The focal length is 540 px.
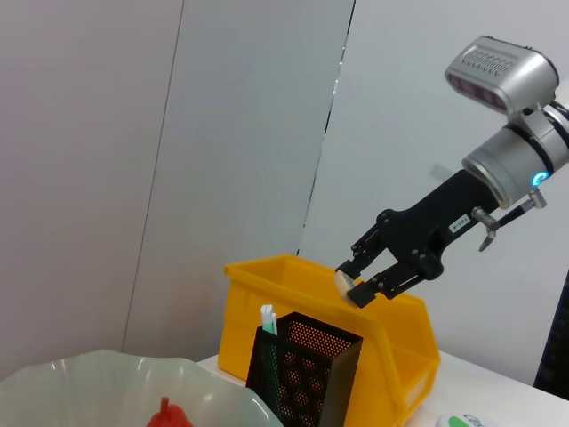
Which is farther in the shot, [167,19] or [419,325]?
[419,325]

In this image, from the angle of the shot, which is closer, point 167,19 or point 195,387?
point 195,387

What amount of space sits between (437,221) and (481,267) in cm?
44.5

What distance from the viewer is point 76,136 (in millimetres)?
460

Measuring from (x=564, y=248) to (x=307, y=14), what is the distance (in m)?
0.485

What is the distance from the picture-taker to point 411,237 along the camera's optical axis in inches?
16.62

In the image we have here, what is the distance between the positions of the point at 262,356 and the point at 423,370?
8.10 inches

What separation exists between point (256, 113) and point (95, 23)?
10.93 inches

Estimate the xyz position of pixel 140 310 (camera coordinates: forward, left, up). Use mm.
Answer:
(591, 149, -104)

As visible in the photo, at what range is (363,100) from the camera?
0.871 metres

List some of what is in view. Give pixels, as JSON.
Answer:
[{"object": "beige eraser", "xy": [344, 281]}]

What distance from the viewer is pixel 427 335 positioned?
0.602m

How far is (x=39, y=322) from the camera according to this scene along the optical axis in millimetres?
479

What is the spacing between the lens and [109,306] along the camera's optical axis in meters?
0.548

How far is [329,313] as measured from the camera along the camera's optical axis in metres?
0.515

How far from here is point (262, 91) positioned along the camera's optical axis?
0.695m

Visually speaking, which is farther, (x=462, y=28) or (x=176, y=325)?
(x=462, y=28)

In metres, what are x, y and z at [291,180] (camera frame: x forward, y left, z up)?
(0.834, -0.021, 0.054)
